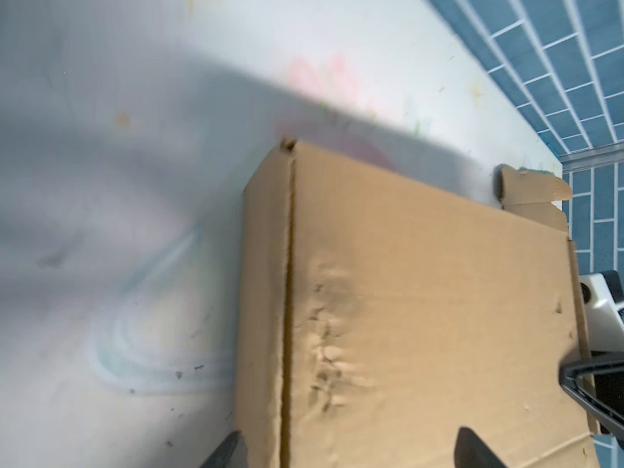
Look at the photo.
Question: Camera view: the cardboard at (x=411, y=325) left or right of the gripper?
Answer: Right.

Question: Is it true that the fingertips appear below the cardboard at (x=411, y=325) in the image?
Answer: Yes.

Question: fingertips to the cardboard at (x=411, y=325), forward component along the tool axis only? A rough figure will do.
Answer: 7 centimeters.

